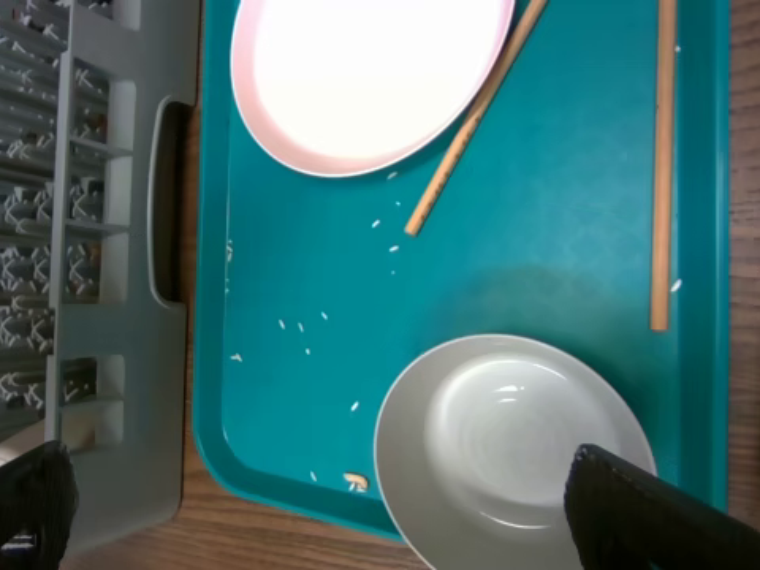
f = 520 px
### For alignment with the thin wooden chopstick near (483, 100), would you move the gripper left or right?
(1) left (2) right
2

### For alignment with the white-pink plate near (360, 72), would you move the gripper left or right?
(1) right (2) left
1

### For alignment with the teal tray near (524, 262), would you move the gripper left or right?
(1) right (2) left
1

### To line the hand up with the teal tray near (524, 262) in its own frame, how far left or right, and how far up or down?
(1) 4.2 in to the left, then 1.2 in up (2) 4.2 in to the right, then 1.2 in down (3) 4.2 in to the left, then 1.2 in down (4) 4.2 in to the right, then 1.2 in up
2

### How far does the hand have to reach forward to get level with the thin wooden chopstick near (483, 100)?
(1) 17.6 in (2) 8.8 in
2

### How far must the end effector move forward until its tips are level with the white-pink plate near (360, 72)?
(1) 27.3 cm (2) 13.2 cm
1

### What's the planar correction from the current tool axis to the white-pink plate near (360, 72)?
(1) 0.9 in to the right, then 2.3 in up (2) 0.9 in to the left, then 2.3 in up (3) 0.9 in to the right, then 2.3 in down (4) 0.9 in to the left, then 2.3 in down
1

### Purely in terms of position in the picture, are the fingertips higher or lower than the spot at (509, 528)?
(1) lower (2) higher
2

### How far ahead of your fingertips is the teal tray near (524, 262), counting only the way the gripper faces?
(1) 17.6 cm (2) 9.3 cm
1

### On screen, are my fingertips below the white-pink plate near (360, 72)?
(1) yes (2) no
1

